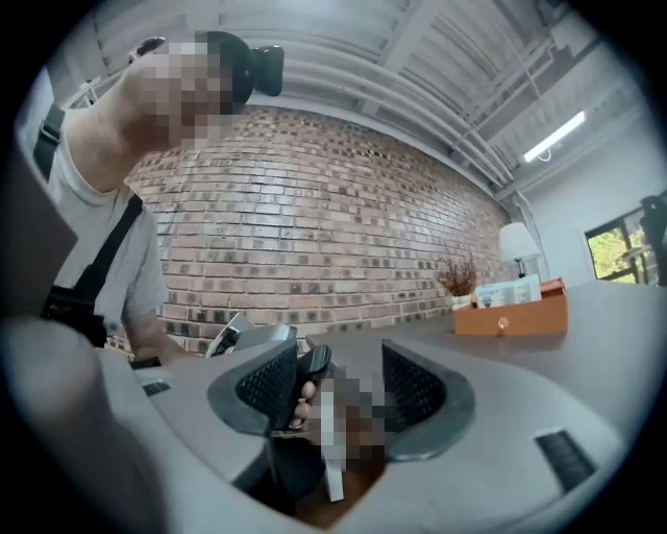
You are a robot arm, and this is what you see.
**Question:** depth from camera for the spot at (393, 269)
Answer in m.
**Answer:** about 0.786 meters

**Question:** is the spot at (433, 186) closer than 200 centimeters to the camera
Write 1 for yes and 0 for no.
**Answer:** 1

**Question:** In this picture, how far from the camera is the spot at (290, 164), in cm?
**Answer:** about 77.8 centimeters

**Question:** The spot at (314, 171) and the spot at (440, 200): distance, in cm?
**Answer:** about 106.8 centimeters

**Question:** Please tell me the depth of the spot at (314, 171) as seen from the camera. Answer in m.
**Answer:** about 0.809 meters

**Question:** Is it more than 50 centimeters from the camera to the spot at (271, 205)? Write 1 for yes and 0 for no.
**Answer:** 1

